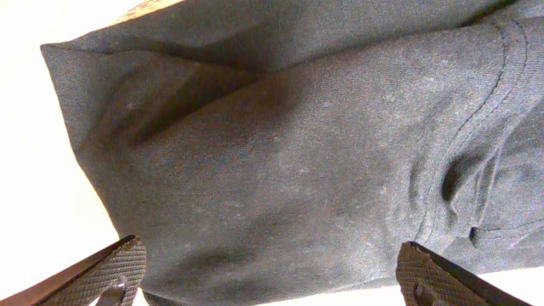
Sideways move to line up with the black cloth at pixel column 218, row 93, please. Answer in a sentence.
With respect to the gripper tips, the lateral displacement of the black cloth at pixel column 218, row 93 is 2.6 centimetres left.
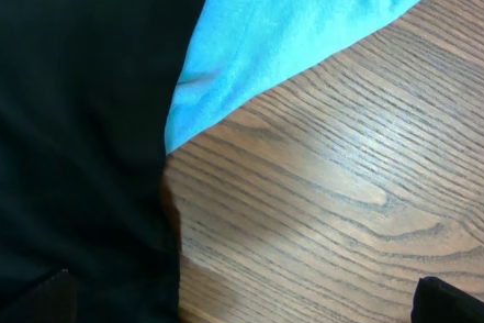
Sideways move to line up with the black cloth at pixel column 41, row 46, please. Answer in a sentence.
With respect to the gripper tips, the lateral displacement of the black cloth at pixel column 41, row 46 is 11.1 centimetres left.
